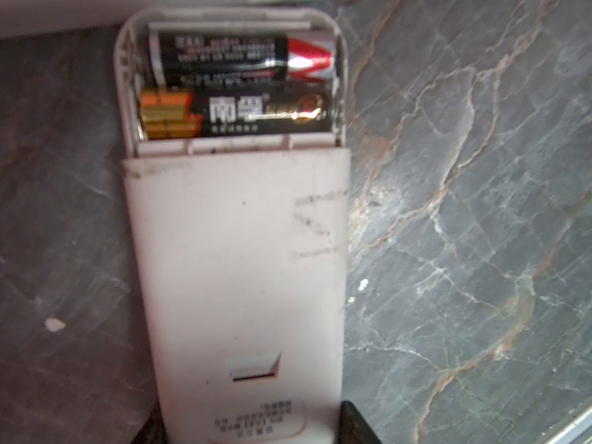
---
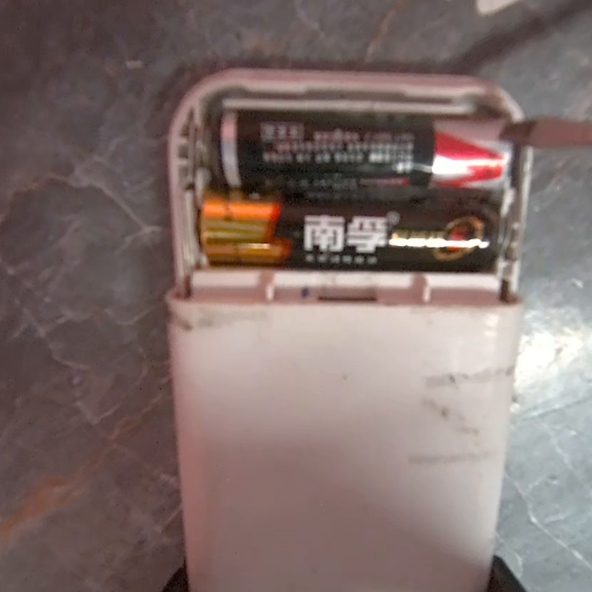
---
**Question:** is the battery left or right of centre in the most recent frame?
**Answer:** right

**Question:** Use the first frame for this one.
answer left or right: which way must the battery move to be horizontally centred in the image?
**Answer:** right

